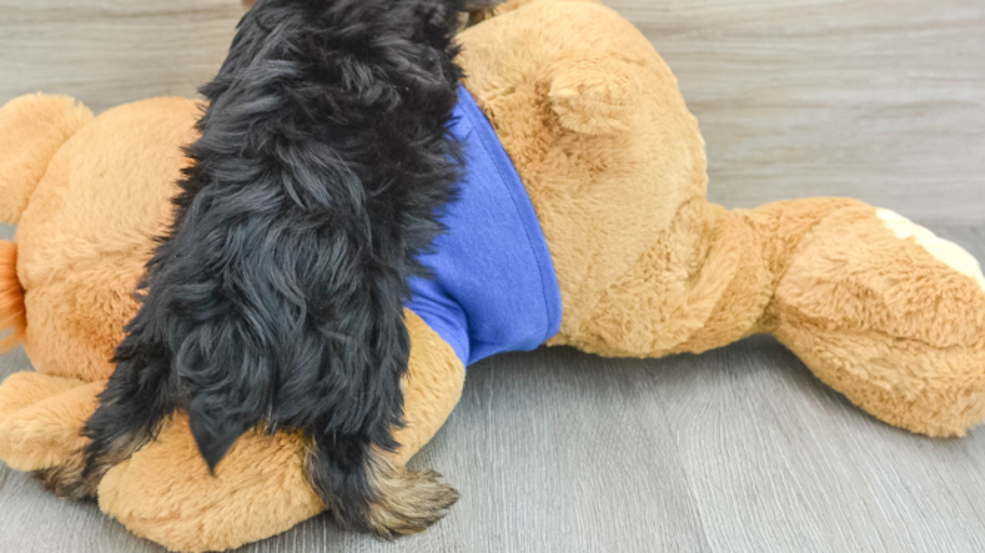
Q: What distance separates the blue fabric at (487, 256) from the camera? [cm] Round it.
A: Measured from the camera, the blue fabric at (487, 256) is 55 cm away.
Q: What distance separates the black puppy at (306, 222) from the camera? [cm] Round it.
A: Measured from the camera, the black puppy at (306, 222) is 48 cm away.
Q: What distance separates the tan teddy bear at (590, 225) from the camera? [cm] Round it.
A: Measured from the camera, the tan teddy bear at (590, 225) is 57 cm away.
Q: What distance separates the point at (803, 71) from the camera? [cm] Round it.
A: Measured from the camera, the point at (803, 71) is 74 cm away.
